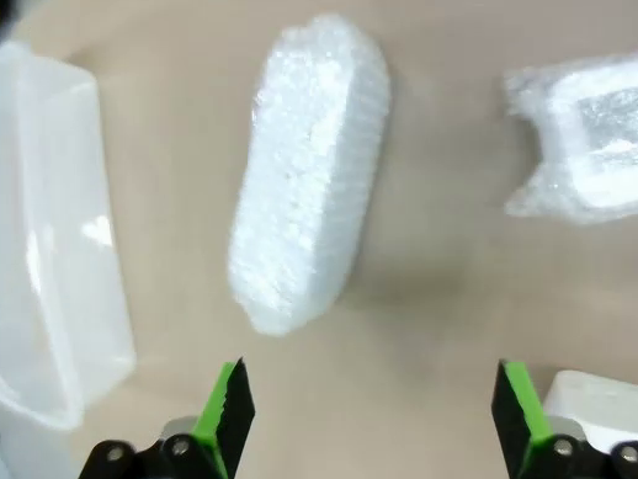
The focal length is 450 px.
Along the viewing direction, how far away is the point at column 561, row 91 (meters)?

approximately 0.185 m

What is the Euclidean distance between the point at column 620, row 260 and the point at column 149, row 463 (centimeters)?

approximately 26.1 cm

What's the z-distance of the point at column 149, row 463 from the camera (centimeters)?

approximately 9.2 cm

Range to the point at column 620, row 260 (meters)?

approximately 0.225 m

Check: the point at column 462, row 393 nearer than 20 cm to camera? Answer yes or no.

no

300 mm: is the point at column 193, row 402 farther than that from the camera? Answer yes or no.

yes

